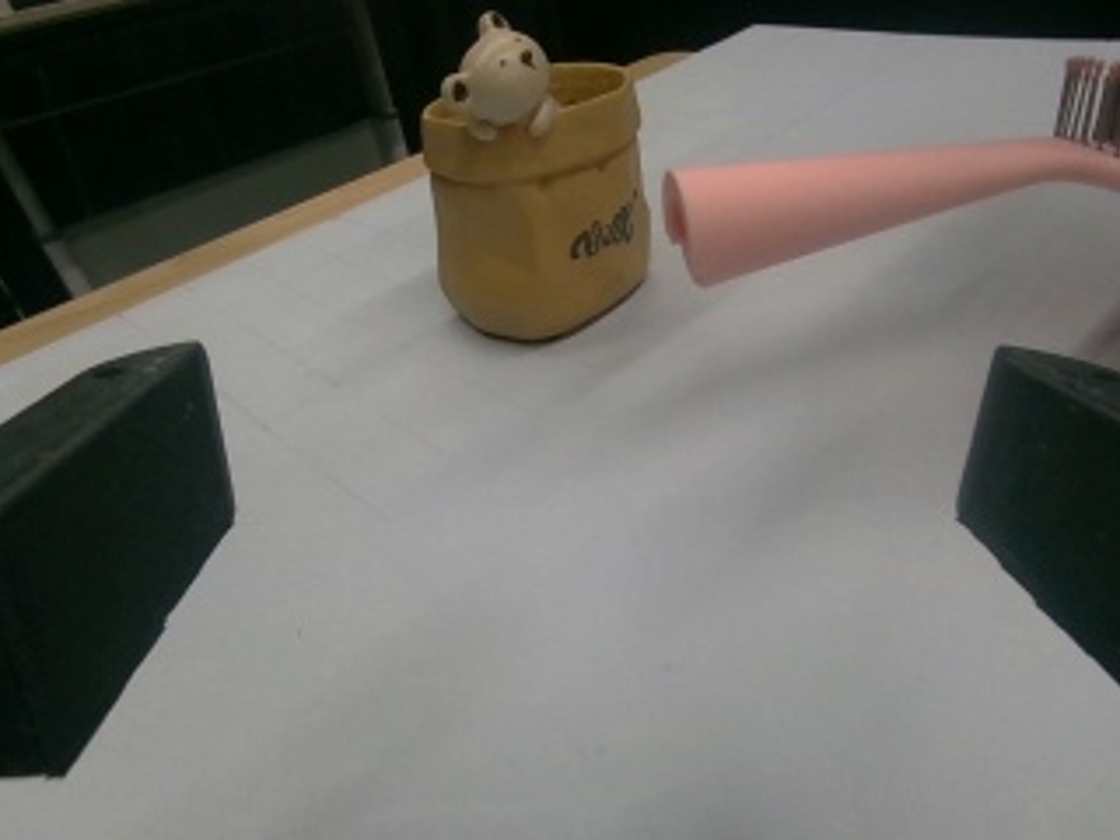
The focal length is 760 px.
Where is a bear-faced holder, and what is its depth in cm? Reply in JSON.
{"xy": [537, 190], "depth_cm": 24.7}
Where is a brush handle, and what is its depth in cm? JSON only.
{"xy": [754, 215], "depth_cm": 18.6}
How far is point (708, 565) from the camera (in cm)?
18.6
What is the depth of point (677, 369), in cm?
25.4
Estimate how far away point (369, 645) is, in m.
0.18
